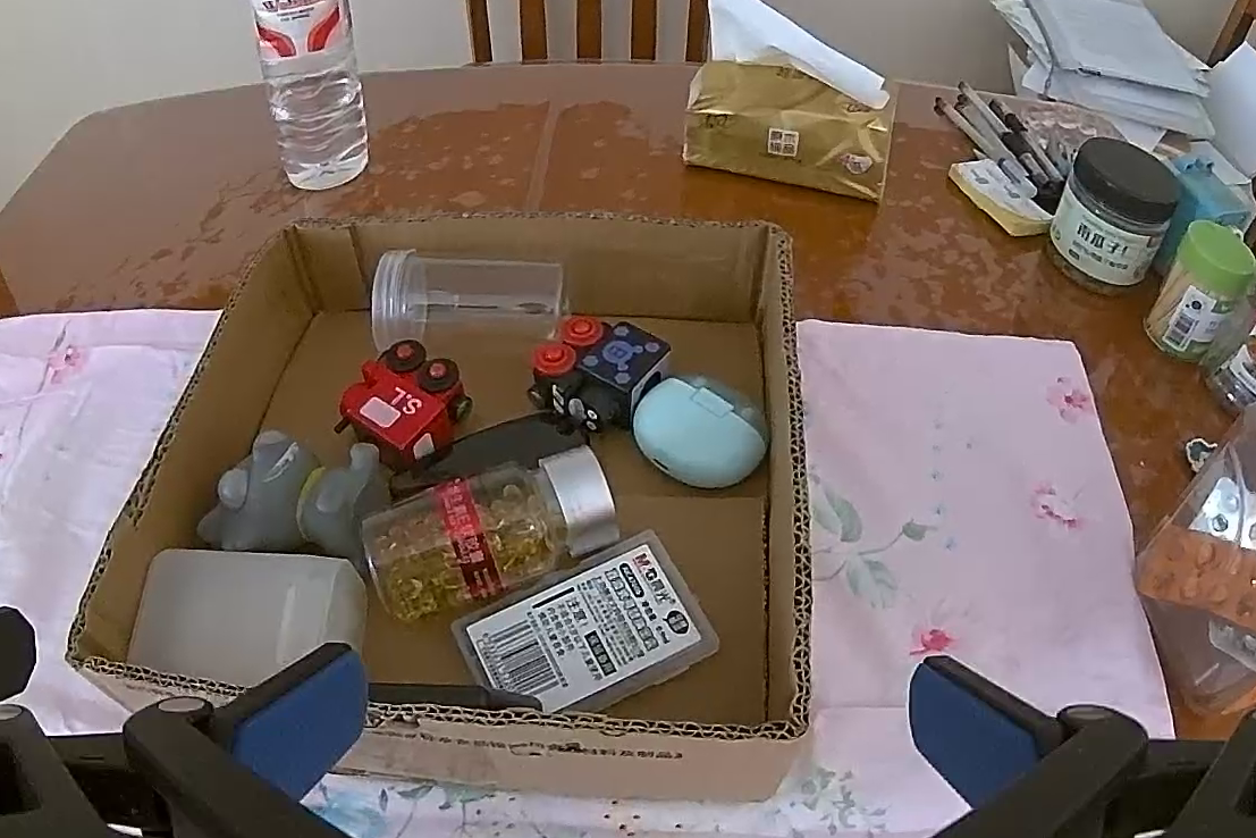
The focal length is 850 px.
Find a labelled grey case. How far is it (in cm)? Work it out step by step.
Pixel: (586, 626)
Edge pixels: (487, 686), (687, 589)
Apparent size = sqrt((687 - 487)**2 + (686 - 589)**2) = 222 px
Real size ~ 8.3 cm
Distance from the camera = focal length * real size / apparent size = 850 * 8.3 / 222 = 31.8 cm
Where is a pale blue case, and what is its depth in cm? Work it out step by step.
Pixel: (701, 433)
Edge pixels: (675, 480), (724, 384)
Apparent size = sqrt((724 - 675)**2 + (480 - 384)**2) = 108 px
Real size ~ 4.7 cm
Distance from the camera = focal length * real size / apparent size = 850 * 4.7 / 108 = 37.0 cm
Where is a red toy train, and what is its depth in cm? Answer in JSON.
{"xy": [404, 410], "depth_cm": 35.1}
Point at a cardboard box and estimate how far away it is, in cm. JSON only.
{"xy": [784, 478], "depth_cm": 31.0}
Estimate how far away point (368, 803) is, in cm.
29.1
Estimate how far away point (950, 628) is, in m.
0.336
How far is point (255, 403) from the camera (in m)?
0.376
